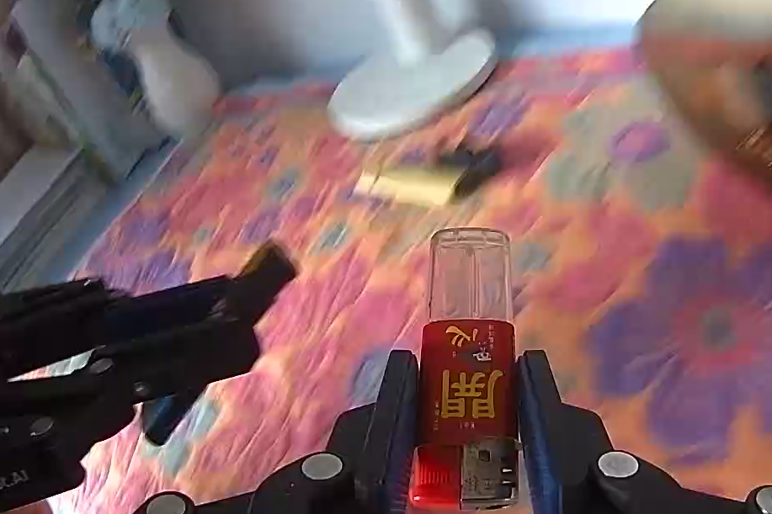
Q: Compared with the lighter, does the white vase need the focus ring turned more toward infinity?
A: yes
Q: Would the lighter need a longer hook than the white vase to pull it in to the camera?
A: no
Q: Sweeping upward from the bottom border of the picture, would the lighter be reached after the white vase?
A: no
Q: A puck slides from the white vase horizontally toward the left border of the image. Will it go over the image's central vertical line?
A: no
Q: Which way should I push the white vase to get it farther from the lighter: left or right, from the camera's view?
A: left
